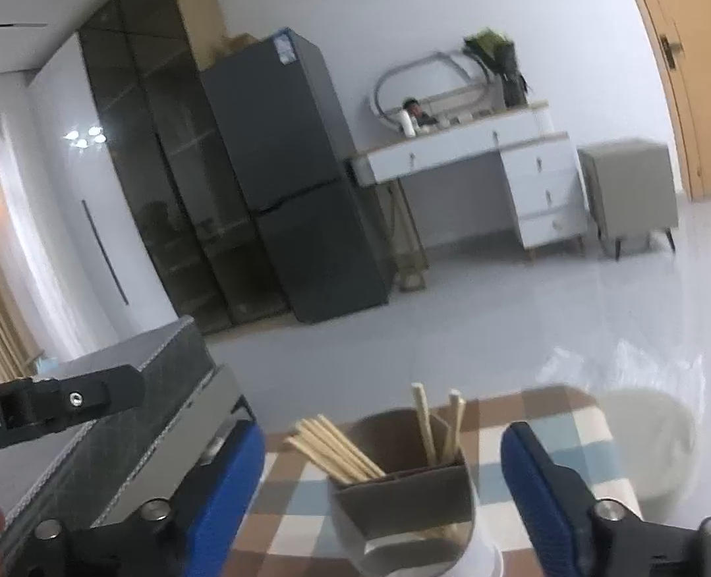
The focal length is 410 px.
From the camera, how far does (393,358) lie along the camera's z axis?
1.468 meters

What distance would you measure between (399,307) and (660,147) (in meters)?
1.370

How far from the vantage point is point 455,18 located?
69.61 inches

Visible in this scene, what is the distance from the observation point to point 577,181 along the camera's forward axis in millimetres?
1588

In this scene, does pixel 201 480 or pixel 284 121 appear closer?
pixel 201 480

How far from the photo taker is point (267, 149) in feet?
5.737

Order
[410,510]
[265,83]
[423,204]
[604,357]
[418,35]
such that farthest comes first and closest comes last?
[423,204]
[418,35]
[265,83]
[604,357]
[410,510]

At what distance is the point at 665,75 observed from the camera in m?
1.568

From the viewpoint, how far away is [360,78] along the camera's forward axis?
201.6cm

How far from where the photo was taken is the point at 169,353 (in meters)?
1.114

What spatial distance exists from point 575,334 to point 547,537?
1278mm

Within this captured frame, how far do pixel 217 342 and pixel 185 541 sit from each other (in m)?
2.385

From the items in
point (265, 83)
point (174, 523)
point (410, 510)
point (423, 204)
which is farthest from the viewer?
point (423, 204)

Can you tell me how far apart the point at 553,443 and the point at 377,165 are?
1.515 metres

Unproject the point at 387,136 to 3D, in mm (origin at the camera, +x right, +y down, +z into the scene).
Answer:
(165, -828, 2106)

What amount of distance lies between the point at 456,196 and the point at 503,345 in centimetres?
115.8

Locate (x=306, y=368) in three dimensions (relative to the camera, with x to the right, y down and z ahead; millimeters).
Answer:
(-203, 324, 1631)

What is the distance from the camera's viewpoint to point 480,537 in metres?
0.244

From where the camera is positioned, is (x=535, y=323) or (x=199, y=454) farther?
(x=535, y=323)

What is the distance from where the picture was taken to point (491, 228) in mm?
2209

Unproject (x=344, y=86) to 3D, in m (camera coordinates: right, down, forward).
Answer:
(-0.073, -1.115, 2.052)

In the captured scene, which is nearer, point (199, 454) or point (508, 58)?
point (199, 454)

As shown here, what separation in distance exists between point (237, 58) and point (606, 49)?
188.7 centimetres
